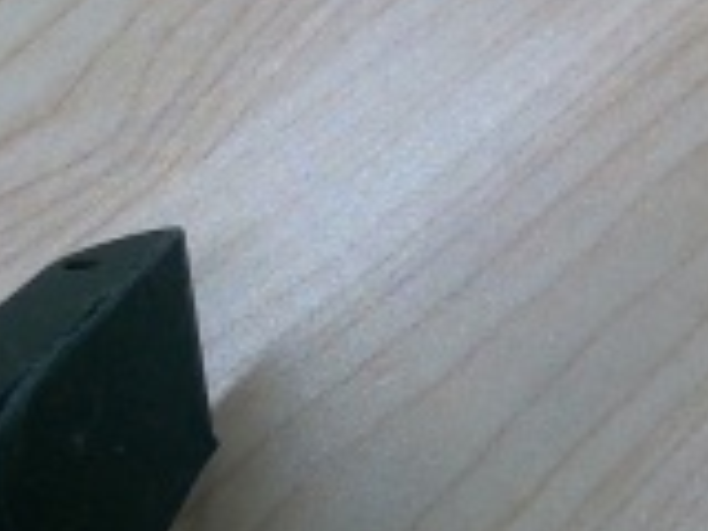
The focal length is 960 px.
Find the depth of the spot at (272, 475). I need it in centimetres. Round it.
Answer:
Around 10 cm.
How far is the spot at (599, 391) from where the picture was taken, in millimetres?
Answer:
Around 98 mm.
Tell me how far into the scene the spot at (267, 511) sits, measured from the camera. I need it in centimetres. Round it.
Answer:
Around 10 cm.
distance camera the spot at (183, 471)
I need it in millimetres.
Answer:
Around 85 mm.
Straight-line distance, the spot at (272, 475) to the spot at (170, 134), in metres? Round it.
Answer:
Around 0.04 m.
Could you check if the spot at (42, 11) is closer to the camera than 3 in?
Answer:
No.
